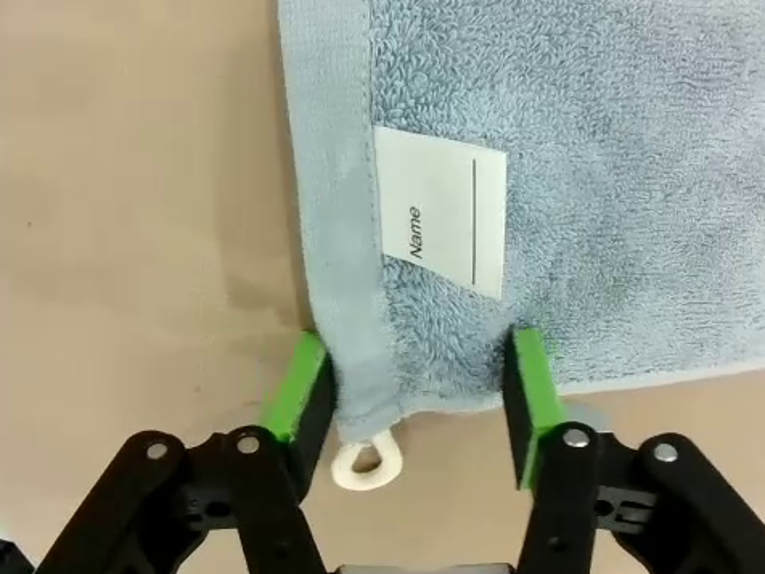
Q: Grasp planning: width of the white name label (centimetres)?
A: 2.8 cm
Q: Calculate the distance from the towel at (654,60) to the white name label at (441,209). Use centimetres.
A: 6.0 cm
